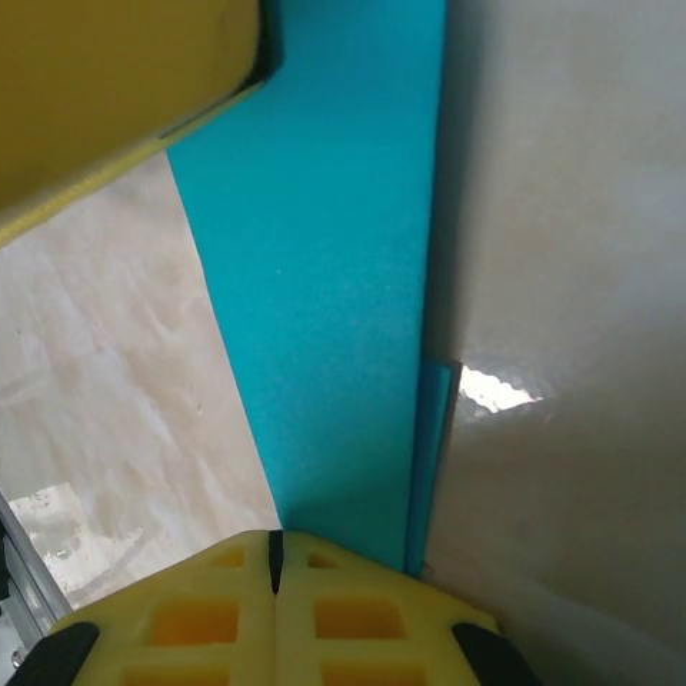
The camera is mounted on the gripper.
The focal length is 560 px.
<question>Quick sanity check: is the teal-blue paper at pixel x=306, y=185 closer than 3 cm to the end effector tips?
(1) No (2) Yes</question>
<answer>1</answer>
